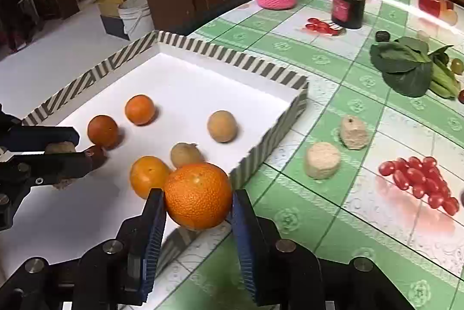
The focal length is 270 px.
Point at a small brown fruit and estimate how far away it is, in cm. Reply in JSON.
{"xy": [221, 124], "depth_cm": 22.3}
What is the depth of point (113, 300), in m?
0.061
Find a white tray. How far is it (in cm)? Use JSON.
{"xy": [190, 77], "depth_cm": 31.4}
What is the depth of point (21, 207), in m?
0.216
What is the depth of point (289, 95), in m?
0.250
